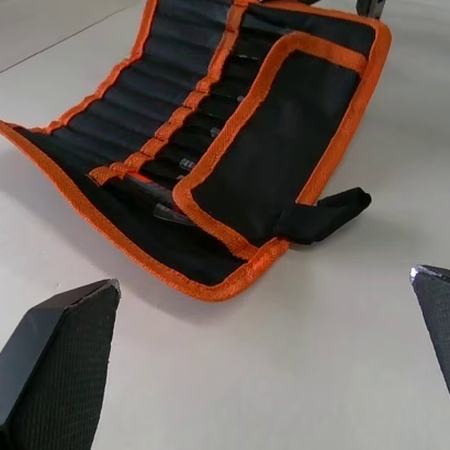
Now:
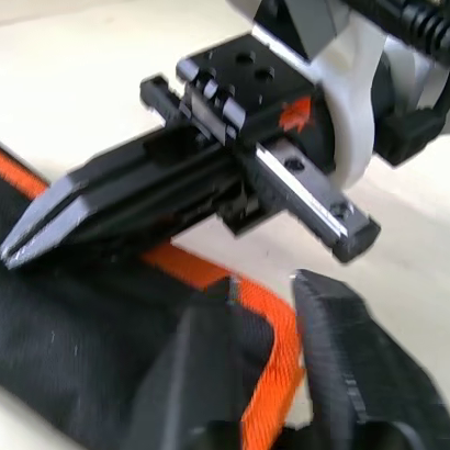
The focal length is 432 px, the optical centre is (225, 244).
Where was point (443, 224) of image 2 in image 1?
out of view
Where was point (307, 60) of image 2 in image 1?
out of view
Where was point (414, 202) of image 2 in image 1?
[449, 75]
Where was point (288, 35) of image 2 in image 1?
out of view
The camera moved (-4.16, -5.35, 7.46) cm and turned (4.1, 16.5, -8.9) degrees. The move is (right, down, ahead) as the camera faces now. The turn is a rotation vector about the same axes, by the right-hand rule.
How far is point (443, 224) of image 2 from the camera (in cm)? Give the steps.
Same point in image 1: out of view, so can't triangulate
Depth by eye ≈ 28.0 cm
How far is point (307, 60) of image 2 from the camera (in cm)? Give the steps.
Same point in image 1: out of view, so can't triangulate
Depth by eye ≈ 12.4 cm
